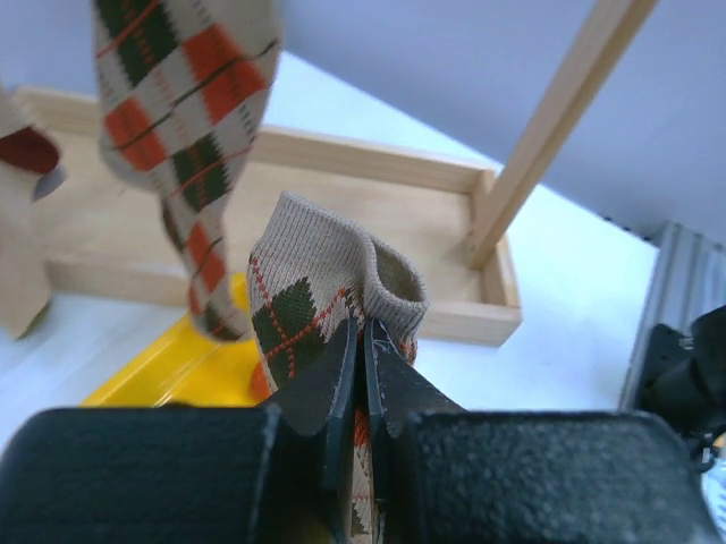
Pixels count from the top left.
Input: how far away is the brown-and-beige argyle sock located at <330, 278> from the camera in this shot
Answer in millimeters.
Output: Depth: 158 millimeters.
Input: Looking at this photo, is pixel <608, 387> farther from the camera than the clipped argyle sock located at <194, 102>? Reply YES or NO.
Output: YES
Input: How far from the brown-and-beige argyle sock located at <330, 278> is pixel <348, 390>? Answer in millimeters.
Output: It comes to 75 millimeters.
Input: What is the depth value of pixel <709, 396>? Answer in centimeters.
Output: About 39.2 centimeters from the camera.
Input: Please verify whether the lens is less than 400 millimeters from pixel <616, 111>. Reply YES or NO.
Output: NO
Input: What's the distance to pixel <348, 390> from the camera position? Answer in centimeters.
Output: The depth is 8.7 centimeters.
